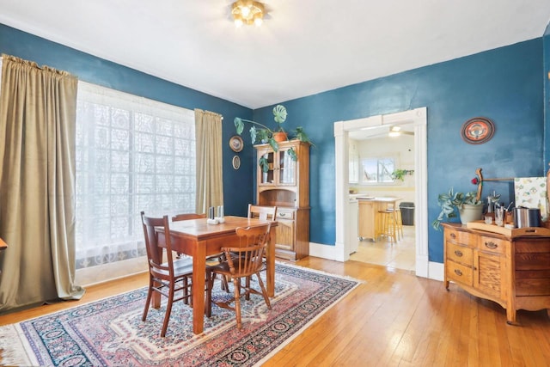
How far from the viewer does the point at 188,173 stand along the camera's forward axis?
406 cm

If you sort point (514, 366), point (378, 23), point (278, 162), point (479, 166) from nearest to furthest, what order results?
point (514, 366) → point (378, 23) → point (479, 166) → point (278, 162)

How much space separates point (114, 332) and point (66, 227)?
138 cm

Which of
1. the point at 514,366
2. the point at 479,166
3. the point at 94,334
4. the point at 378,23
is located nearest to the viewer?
the point at 514,366

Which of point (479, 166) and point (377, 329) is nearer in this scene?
point (377, 329)

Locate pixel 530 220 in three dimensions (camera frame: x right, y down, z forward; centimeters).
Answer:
(221, 32, 224)

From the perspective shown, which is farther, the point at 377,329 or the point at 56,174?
the point at 56,174

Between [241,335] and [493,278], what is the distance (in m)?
2.32

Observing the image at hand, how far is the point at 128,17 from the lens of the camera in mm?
2438

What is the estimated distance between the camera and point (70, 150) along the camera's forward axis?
280 cm

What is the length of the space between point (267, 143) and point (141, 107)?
2.03 meters

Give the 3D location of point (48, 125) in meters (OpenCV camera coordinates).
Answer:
(-2.32, -0.60, 2.66)

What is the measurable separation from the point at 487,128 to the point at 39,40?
16.4 feet

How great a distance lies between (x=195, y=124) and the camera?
410 centimetres

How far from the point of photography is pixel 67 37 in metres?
2.78

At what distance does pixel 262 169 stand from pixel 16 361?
361 cm

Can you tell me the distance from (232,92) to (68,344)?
12.4 ft

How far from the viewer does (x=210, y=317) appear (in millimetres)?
2299

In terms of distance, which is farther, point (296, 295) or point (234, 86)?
point (234, 86)

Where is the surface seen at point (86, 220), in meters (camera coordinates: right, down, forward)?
(-2.19, 0.43, 3.02)

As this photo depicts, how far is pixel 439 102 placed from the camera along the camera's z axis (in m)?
3.29

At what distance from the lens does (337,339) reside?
1982 millimetres

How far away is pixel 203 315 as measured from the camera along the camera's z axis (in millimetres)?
2066
